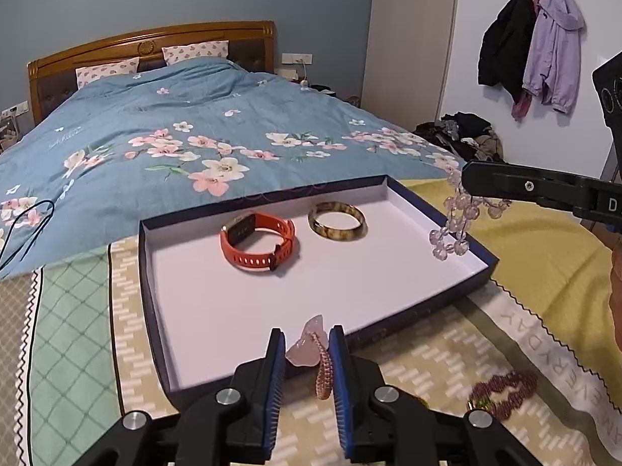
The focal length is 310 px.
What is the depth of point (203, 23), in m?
1.570
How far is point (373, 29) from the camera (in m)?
2.031
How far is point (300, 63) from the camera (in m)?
2.106
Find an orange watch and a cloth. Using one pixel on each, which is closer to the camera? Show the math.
Orange watch: at (239, 229), depth ≈ 28.5 cm
Cloth: at (507, 41), depth ≈ 104.4 cm
Compare the depths: 28.5 < 104.4
Closer to the camera: orange watch
